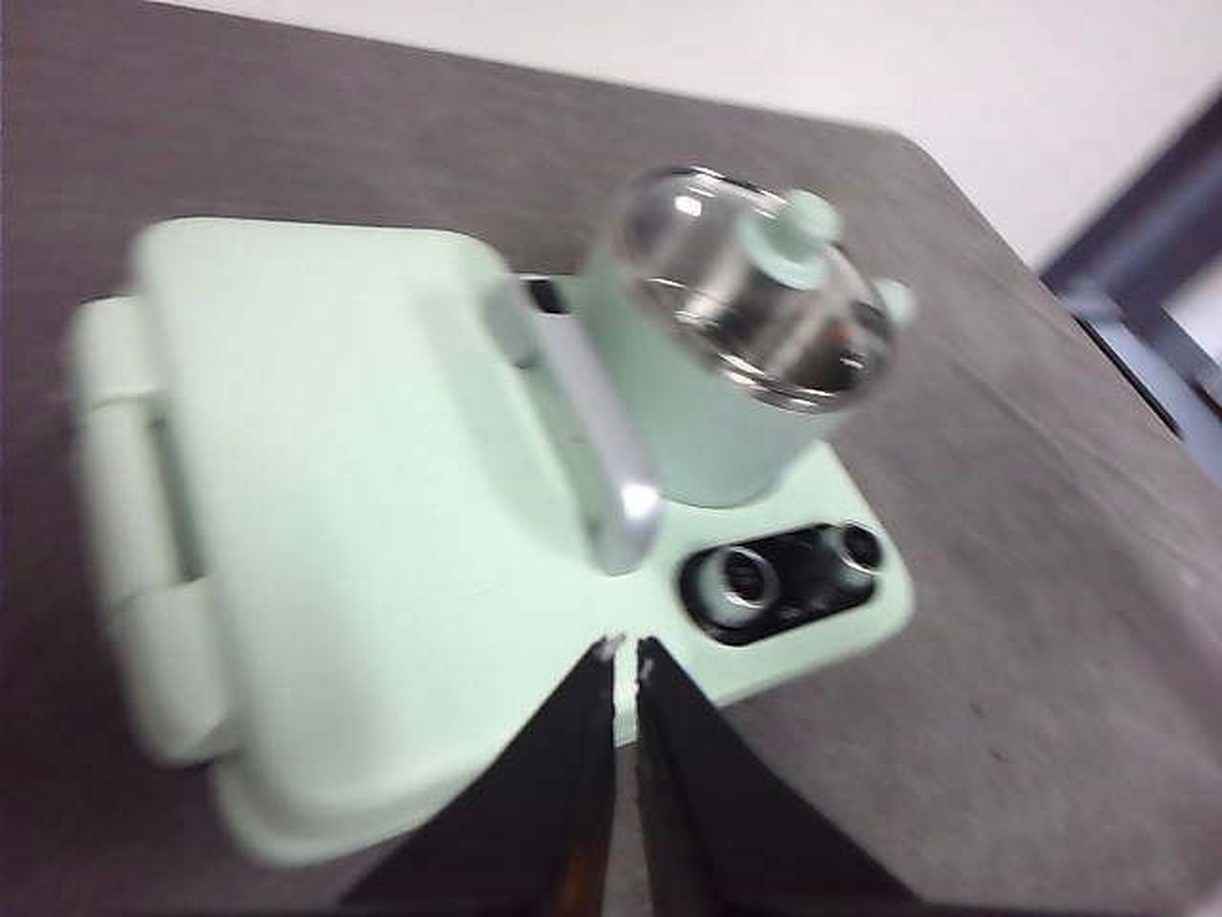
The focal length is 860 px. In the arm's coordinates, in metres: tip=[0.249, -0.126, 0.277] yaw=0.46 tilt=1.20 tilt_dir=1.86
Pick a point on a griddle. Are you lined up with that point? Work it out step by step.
Griddle: at (346, 497)
Spot straight below the gripper: below the picture
Gap right in the picture ≈ -0.047 m
Gap up in the picture ≈ 0.149 m
Picture right, in the arm's axes = (cos(yaw), sin(yaw)) = (cos(0.46), sin(0.46)) = (0.896, 0.444)
Picture up, in the arm's axes = (-sin(yaw), cos(yaw)) = (-0.444, 0.896)
Move = gap right * picture right + gap up * picture up = -0.047 * (0.896, 0.444) + 0.149 * (-0.444, 0.896) = (-0.108, 0.113) m
New position = tip + move = (0.249, -0.126) + (-0.108, 0.113) = (0.141, -0.013) m
Distance to move = sqrt((-0.108)^2 + 0.113^2) = 0.156 m
Lined up (within 0.02 m)? 0.156 >= 0.02, so no
